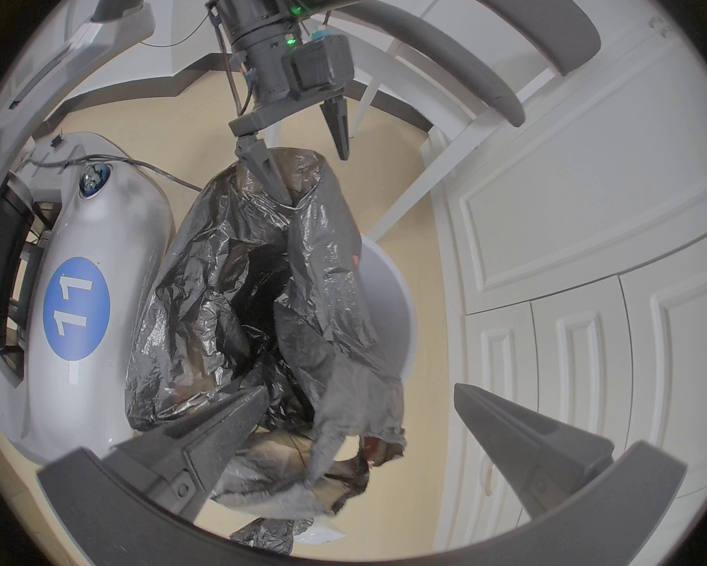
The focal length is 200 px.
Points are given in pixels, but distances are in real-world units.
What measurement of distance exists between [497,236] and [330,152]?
561 millimetres

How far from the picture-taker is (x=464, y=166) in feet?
1.811

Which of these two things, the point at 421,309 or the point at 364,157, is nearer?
the point at 421,309

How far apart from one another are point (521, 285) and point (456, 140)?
1.101 feet

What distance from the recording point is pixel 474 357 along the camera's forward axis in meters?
0.443

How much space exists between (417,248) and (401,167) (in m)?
0.356

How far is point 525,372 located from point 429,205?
622 mm

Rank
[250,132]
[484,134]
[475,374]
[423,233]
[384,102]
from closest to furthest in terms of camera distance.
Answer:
[250,132] < [484,134] < [475,374] < [423,233] < [384,102]

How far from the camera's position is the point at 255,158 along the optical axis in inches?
5.50

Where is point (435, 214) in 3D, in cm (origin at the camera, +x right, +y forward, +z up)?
(29.5, 68.1, 24.9)

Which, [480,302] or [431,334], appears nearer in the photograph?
[480,302]

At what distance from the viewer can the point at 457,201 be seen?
1.886ft

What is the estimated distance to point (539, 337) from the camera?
30.2 centimetres

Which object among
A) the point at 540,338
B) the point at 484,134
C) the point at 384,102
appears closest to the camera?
the point at 484,134

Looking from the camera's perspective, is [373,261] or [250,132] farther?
[373,261]

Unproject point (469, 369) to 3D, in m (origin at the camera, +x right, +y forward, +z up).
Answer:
(0.298, 0.451, -0.221)

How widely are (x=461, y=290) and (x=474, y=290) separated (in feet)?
0.155

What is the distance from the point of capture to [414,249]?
61.0cm

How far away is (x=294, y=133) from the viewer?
22.42 inches

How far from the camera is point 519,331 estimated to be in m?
0.348

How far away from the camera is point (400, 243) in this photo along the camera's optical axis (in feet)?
1.947

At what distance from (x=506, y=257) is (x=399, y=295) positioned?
0.347m

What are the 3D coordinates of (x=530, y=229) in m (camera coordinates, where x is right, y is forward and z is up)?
(0.389, 0.349, 0.120)
